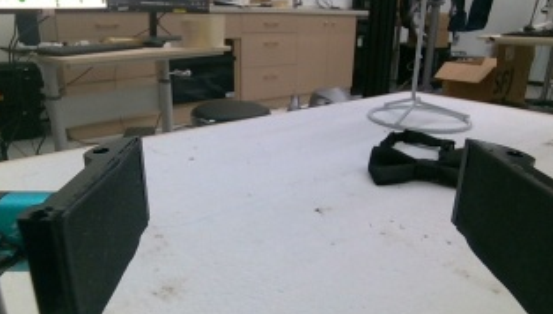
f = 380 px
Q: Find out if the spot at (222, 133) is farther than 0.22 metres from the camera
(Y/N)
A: Y.
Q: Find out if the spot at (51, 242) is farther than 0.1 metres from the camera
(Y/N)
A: N.
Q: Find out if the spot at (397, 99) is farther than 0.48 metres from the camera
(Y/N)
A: Y.
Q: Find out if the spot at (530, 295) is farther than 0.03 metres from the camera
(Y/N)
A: Y.
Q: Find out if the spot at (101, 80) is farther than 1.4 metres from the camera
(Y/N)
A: Y.
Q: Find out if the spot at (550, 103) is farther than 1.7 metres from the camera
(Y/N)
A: Y.
